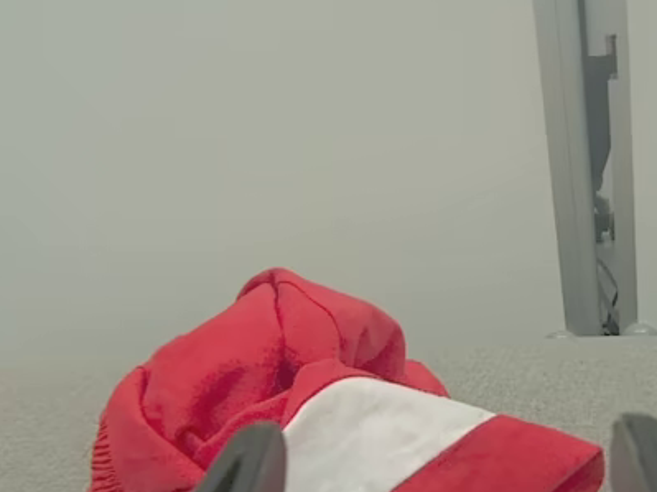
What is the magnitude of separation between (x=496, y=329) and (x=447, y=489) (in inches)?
21.77

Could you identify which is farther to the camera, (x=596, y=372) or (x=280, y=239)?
(x=280, y=239)

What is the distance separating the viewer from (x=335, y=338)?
0.282 meters

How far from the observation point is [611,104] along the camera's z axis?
68.5cm

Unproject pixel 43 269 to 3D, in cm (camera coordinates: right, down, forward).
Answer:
(-30.9, 2.9, 94.2)

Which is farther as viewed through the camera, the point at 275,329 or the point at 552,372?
the point at 552,372

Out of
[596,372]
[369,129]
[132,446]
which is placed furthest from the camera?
[369,129]

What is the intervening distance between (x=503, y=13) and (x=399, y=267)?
246 millimetres

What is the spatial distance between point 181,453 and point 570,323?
577 millimetres

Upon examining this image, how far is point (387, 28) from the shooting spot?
72.6 centimetres

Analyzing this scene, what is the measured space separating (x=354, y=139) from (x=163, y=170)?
20.2 centimetres

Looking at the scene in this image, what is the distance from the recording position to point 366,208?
0.786 metres

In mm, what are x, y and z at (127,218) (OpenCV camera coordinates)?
(-204, -26, 881)

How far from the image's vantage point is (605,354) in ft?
1.392

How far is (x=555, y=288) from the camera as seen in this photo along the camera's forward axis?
2.449ft

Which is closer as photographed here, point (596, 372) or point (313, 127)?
point (596, 372)

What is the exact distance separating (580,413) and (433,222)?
16.59 inches

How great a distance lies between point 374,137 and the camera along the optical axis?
759 millimetres

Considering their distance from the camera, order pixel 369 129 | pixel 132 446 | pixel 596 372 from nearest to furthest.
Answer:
1. pixel 132 446
2. pixel 596 372
3. pixel 369 129

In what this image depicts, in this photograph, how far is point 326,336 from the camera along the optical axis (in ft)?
0.920

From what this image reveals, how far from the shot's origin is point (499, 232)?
74.8 centimetres

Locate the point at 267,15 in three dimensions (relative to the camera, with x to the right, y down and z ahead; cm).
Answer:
(-5.1, -19.8, 75.9)

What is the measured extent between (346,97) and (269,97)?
7.4cm
